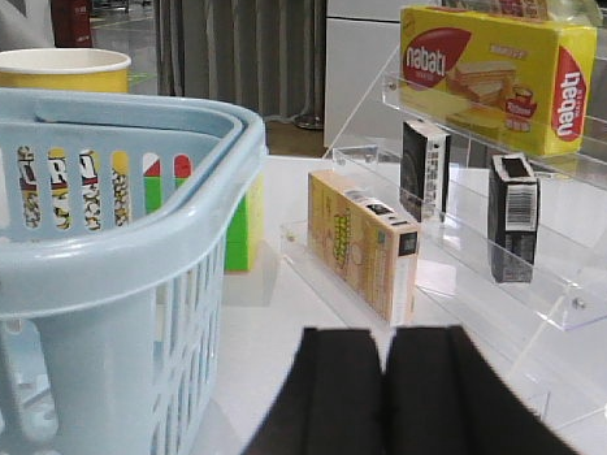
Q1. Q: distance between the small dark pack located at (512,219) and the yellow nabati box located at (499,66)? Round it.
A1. 13 centimeters

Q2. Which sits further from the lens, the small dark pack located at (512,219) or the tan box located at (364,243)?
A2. the tan box

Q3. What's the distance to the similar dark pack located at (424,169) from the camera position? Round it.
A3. 50 centimeters

